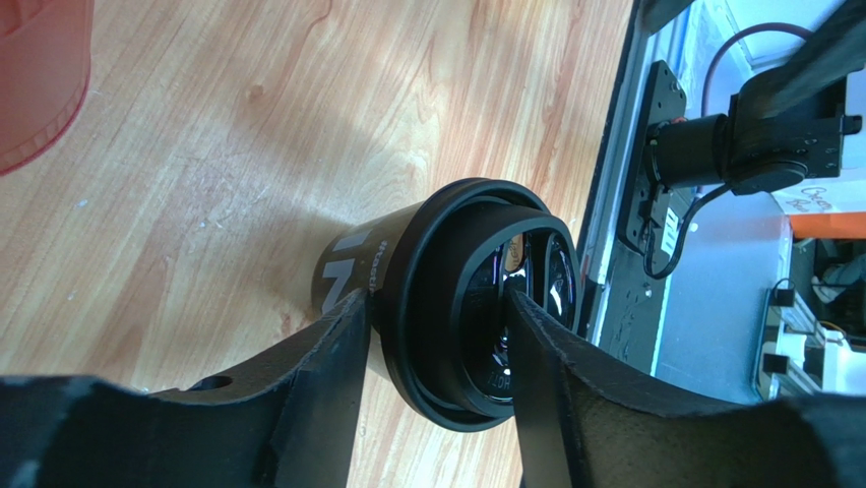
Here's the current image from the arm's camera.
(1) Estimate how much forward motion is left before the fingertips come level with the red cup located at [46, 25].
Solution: 6.6cm
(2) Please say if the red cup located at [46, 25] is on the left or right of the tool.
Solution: left
